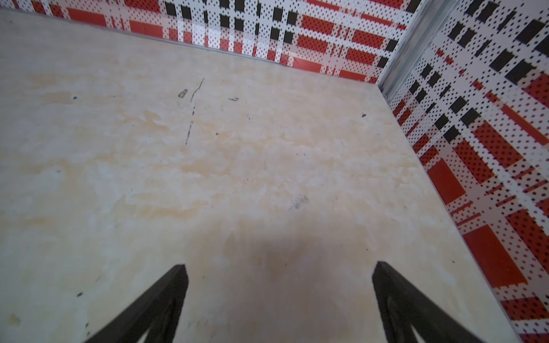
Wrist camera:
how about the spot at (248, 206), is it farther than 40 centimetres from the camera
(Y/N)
N
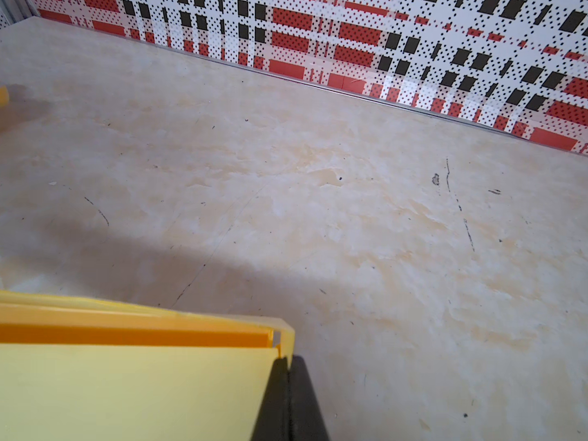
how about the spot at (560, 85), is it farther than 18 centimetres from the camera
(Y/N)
Y
